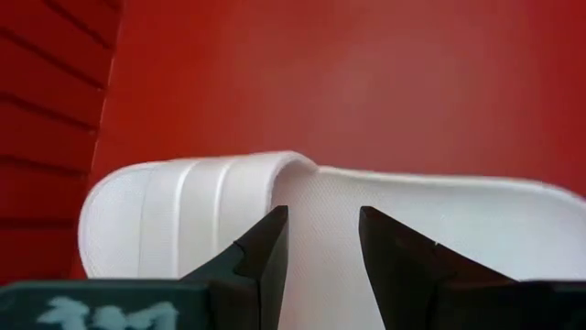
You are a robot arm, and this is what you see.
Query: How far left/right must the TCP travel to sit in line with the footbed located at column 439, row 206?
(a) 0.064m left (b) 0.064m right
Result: (b) 0.064m right
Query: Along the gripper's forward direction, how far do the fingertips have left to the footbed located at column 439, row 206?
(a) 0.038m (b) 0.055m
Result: (a) 0.038m
